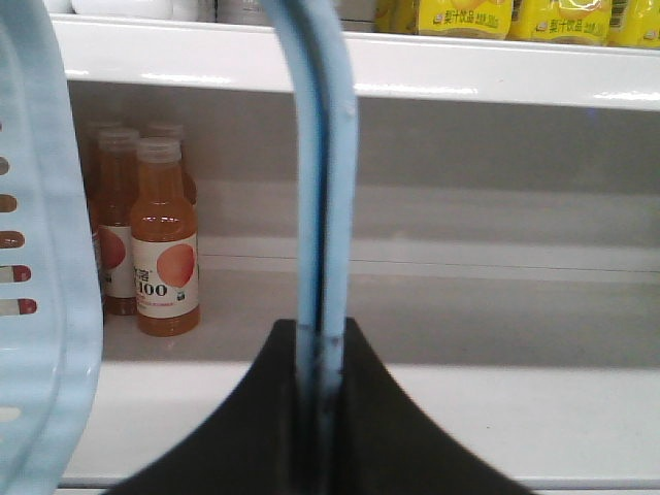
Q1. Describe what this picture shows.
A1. White shelves hold a few bottles of orange-brown drink on the left and yellow packages at the top right, with light blue plastic and a dark blurry object in the foreground.

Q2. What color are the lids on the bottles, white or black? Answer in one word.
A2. White

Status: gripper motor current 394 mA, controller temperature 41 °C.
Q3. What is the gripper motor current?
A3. 394 mA

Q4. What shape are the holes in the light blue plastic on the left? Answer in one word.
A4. Oval

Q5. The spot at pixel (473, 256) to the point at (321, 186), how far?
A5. 63.0 cm.

